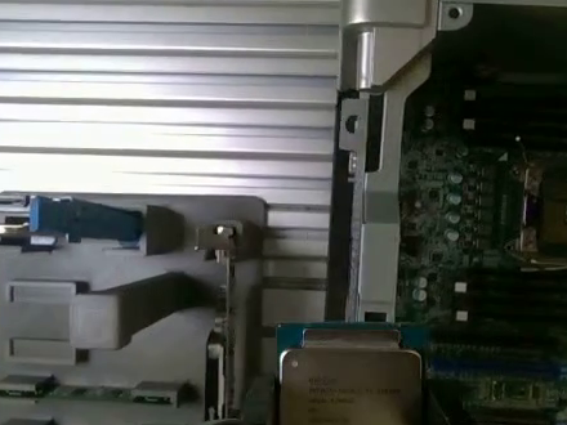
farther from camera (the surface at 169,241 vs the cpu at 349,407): surface at 169,241
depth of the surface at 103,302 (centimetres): 26
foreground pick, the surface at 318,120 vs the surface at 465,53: surface at 465,53
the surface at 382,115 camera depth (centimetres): 24
